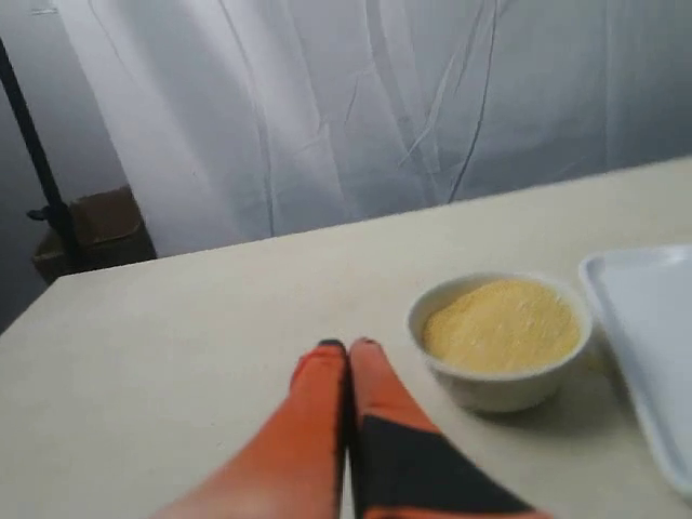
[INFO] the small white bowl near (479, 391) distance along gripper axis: 18.5 centimetres
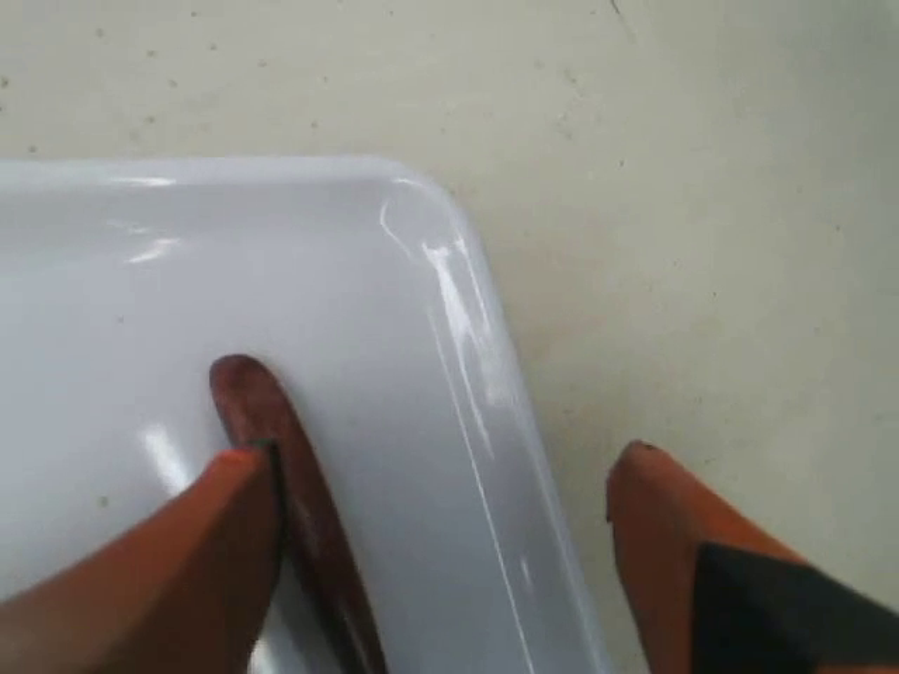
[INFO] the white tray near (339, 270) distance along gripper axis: 6.7 centimetres
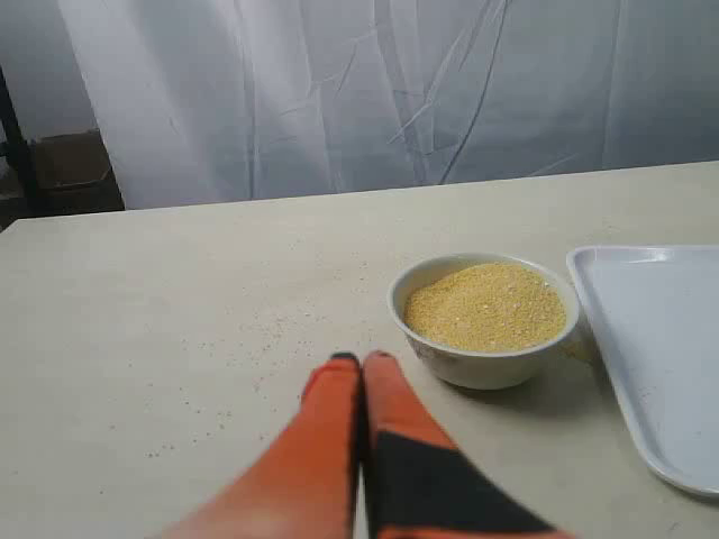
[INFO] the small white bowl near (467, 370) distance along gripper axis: 19.5 centimetres
